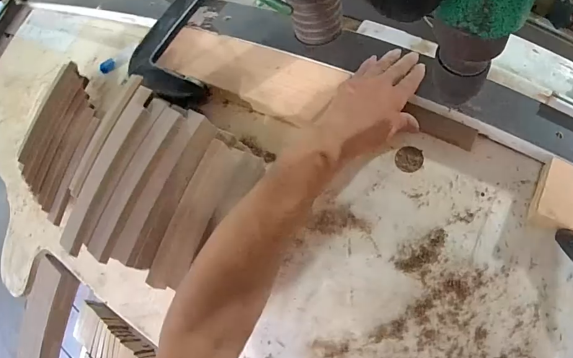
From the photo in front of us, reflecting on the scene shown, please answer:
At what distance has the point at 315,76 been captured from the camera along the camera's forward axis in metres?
0.484

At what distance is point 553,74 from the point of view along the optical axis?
1.486ft

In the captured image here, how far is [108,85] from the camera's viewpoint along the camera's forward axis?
0.638 m

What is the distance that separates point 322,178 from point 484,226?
201 millimetres

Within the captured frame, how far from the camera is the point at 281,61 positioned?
509 mm

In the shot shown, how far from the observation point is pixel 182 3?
1.964ft

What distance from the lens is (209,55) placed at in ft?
1.825

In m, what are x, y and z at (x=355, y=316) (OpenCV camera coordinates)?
(0.073, 0.154, 0.404)

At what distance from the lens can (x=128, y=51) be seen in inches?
25.77

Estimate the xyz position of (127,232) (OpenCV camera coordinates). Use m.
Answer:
(-0.174, 0.050, 0.381)

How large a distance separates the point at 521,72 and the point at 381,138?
0.269m

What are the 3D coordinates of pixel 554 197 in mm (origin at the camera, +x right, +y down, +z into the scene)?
(292, 15, 345)

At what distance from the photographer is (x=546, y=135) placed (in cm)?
37.7

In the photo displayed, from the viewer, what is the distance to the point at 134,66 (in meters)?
0.570
